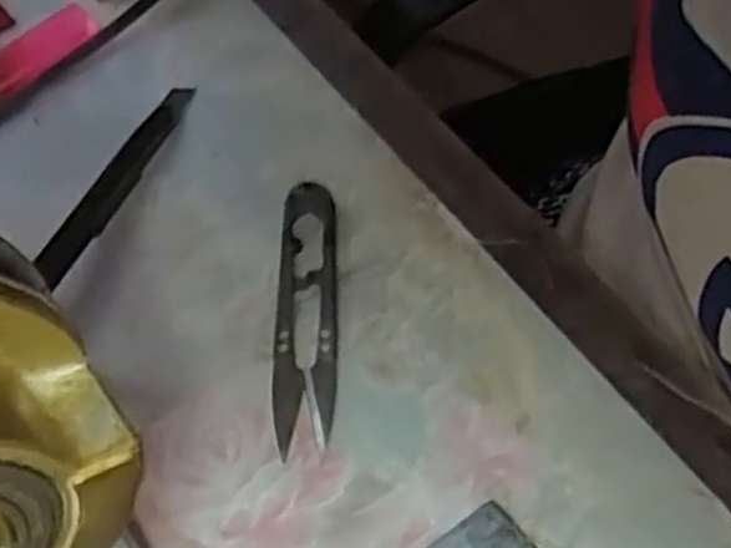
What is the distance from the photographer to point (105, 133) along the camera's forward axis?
397 mm

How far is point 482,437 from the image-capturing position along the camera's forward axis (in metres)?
0.32

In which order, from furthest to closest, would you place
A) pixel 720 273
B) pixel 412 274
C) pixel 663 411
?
pixel 412 274
pixel 663 411
pixel 720 273

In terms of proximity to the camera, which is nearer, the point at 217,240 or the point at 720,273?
the point at 720,273

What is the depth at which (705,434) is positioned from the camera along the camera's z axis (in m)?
0.31

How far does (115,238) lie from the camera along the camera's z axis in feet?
1.18

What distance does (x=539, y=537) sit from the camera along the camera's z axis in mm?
298

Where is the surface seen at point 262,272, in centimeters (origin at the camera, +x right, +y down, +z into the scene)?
(-3.8, -0.1, 35.0)

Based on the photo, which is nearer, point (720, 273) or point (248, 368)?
point (720, 273)

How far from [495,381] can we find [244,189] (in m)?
0.12

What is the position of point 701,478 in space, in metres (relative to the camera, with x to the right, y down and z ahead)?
(0.109, 0.066, 0.303)

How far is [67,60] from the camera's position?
401 millimetres

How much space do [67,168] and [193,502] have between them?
160mm

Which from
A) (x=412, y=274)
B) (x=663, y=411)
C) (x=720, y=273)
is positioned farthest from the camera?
(x=412, y=274)

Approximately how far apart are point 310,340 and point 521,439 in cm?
8.1

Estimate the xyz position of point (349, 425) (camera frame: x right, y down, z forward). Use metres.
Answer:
(-0.005, 0.051, 0.319)

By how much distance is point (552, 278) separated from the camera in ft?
1.13

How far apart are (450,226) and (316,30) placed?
0.11m

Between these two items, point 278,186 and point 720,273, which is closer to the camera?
point 720,273

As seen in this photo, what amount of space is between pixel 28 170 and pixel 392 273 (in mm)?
160

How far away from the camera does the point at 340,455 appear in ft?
1.03

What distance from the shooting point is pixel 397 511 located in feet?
1.00

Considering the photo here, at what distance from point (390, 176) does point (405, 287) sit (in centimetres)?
4.8
